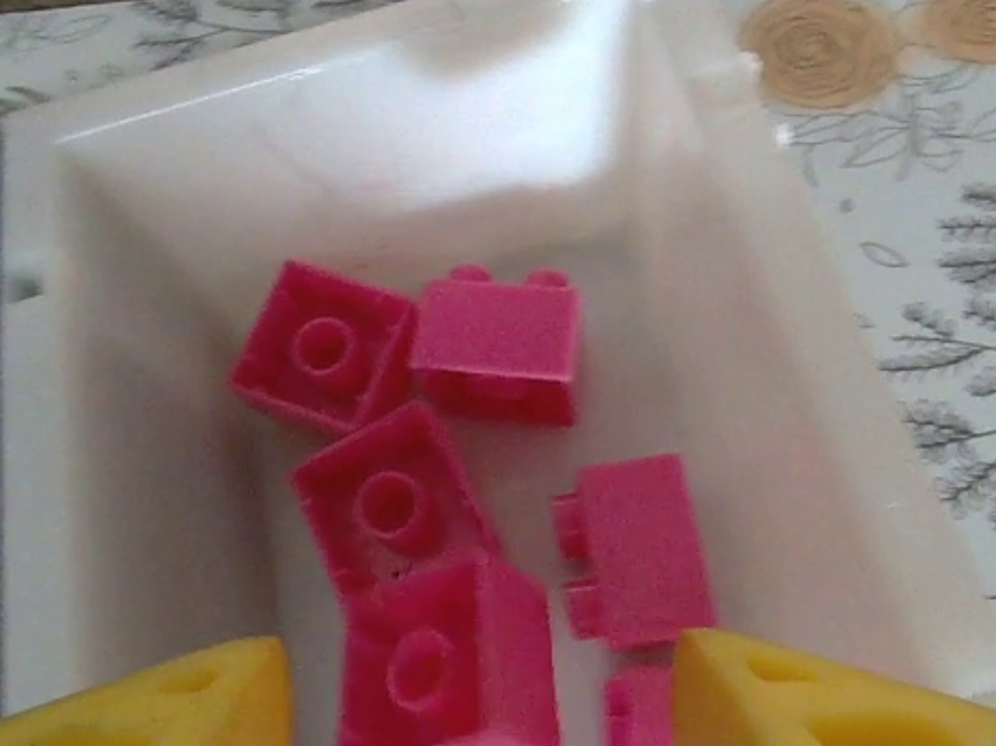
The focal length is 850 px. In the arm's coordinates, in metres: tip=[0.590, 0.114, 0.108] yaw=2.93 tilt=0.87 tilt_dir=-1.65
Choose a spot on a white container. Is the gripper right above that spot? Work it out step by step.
White container: pixel (423, 119)
Spot straight below the gripper: (520, 692)
Offset right in the picture ≈ -0.013 m
Offset up in the picture ≈ 0.097 m
Picture right, in the arm's axes = (cos(yaw), sin(yaw)) = (cos(2.93), sin(2.93)) = (-0.978, 0.210)
Picture up, in the arm's axes = (-sin(yaw), cos(yaw)) = (-0.210, -0.978)
Move = offset right × picture right + offset up × picture up = -0.013 × (-0.978, 0.210) + 0.097 × (-0.210, -0.978) = (-0.008, -0.098) m
New position = tip + move = (0.590, 0.114) + (-0.008, -0.098) = (0.582, 0.016) m
Distance to move = √((-0.008)² + (-0.098)²) = 0.098 m
Lined up (within 0.02 m)? 0.098 ≥ 0.02, so no
